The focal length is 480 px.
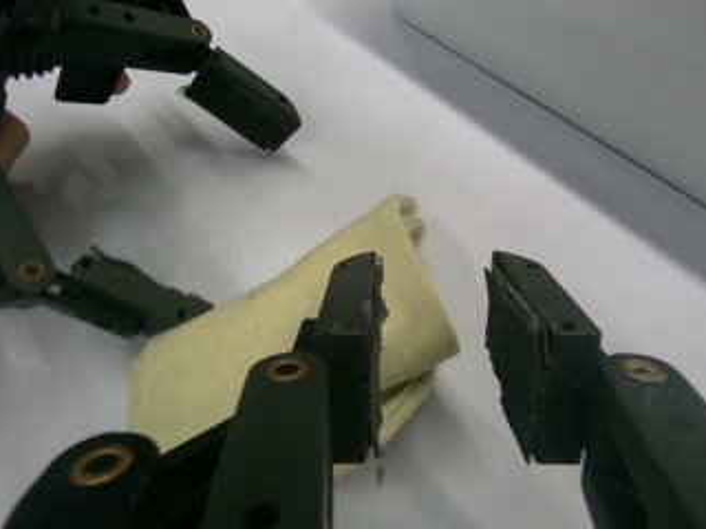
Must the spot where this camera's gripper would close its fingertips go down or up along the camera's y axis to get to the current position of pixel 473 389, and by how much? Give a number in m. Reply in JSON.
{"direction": "down", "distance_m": 0.030}

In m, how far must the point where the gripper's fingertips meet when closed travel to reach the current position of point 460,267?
0.06

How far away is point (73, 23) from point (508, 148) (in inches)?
6.08

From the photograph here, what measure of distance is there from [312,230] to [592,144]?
4.67 inches

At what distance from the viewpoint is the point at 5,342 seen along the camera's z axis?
170 mm

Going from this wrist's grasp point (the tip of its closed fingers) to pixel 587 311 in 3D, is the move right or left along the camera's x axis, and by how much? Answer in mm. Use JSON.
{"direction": "right", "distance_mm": 56}

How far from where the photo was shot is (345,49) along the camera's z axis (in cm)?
24.9

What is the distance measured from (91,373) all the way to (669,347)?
7.09 inches

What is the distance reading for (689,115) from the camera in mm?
143

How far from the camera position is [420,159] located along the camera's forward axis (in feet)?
0.64

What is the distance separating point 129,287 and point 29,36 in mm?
77

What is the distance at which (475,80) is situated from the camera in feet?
0.72

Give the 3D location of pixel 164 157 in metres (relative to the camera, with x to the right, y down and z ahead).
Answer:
(-0.081, -0.047, 0.216)

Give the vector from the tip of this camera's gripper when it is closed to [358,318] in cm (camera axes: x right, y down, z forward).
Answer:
(-1.8, 0.2, -3.4)

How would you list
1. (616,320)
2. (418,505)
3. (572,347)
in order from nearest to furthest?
(572,347) < (418,505) < (616,320)

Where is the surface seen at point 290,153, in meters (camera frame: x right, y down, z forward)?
(-0.026, -0.048, 0.208)

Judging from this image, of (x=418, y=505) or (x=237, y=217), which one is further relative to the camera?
(x=237, y=217)

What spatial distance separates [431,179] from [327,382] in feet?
0.45

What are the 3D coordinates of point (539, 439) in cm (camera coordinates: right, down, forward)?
(3.0, 2.9, 7.6)

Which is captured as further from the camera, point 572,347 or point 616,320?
point 616,320

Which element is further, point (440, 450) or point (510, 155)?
point (510, 155)

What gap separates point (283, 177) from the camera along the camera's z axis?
0.20 metres

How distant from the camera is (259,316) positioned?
0.396ft

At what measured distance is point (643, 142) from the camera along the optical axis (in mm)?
165

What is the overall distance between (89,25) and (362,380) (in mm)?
143

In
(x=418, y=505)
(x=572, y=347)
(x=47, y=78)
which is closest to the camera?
(x=572, y=347)

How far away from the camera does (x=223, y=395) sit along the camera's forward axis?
0.348 ft
